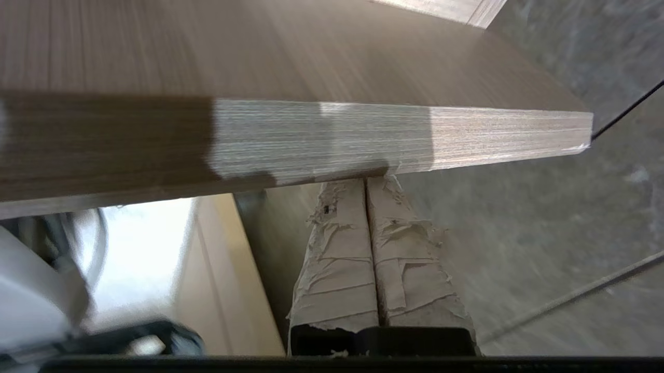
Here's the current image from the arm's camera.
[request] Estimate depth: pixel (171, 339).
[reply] Around 0.315m.
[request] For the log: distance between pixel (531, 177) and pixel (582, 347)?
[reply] Around 0.166m.
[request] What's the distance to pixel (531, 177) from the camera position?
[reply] Around 0.314m.
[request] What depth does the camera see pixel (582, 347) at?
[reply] Around 0.314m.
